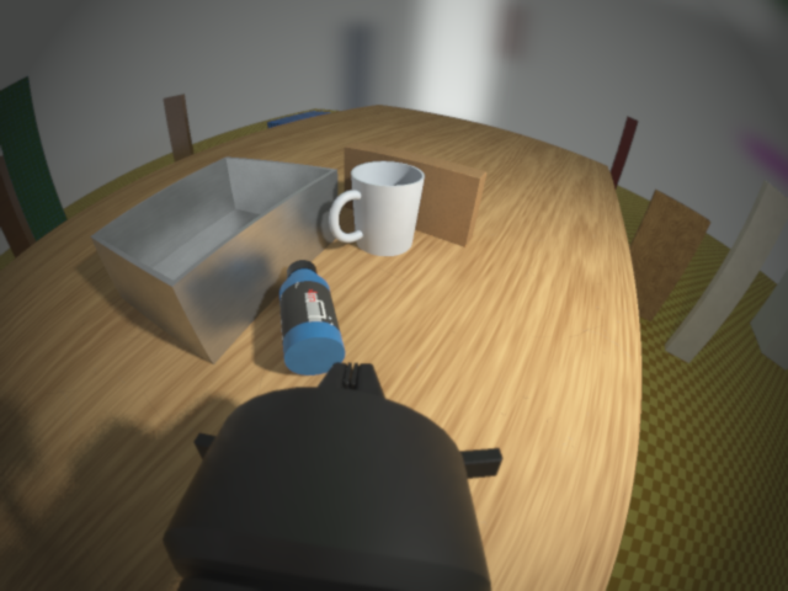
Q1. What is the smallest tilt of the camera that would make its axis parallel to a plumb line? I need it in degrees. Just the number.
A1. 48

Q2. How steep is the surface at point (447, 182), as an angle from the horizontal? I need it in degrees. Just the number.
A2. 90

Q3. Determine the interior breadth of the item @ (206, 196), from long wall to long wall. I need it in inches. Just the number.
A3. 7

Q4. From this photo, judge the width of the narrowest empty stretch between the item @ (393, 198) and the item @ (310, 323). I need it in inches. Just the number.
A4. 2

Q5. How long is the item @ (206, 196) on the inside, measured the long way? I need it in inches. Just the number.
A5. 8

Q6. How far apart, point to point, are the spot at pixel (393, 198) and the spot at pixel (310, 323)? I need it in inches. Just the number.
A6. 6

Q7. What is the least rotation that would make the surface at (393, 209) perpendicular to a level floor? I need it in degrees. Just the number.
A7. 4

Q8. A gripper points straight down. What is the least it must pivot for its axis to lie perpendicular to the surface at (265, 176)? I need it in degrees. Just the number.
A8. 90

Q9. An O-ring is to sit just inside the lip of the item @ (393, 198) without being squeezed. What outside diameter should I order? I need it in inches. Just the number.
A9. 3

